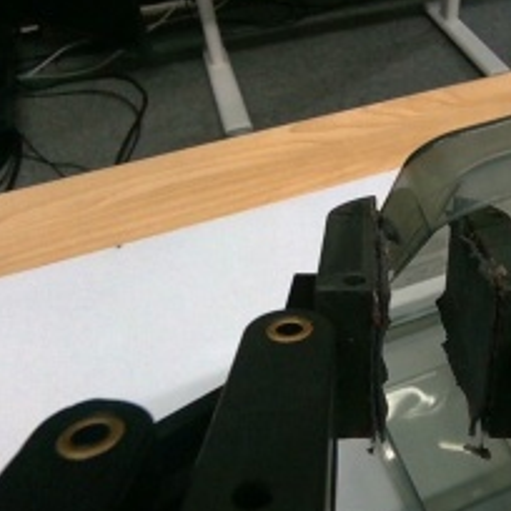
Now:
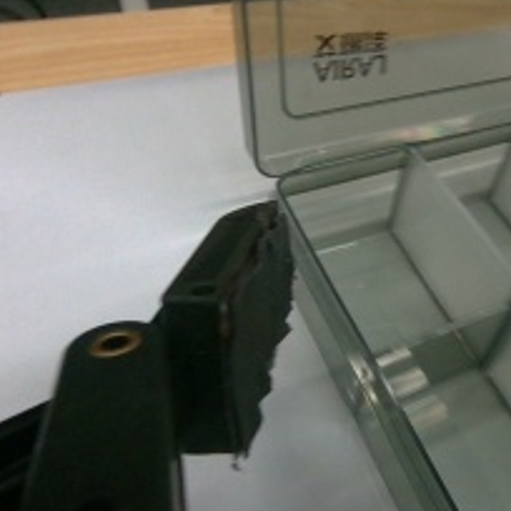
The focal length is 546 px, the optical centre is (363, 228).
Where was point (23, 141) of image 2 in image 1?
[141, 289]
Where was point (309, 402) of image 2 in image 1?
out of view
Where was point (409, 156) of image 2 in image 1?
hidden
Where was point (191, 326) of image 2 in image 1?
on the gripper
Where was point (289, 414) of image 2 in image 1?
out of view
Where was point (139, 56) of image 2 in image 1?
[229, 185]
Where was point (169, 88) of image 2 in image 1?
[256, 225]
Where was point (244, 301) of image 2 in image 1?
on the gripper
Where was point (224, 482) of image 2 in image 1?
out of view
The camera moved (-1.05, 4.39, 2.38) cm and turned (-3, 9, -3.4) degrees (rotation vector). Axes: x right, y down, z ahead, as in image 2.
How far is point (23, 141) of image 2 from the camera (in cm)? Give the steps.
Same point in image 1: (141, 289)
Lens distortion: small
Corrected for the turn = (141, 289) rotated by (3, -9, 3.4) degrees = (32, 247)
Shift in y = 247 - 141 = 106 px
Pixels from centre = 247 - 228 = 19 px
Depth = (focal length * move down - pixels from centre * move ahead) / shift = (546 * 4.39 - 19 * 2.38) / 106 = (2396.94 - 45.22) / 106 = 2351.72 / 106 = 22.2 cm
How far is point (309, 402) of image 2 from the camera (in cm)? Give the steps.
Same point in image 1: out of view, so can't triangulate
Depth: about 16.3 cm
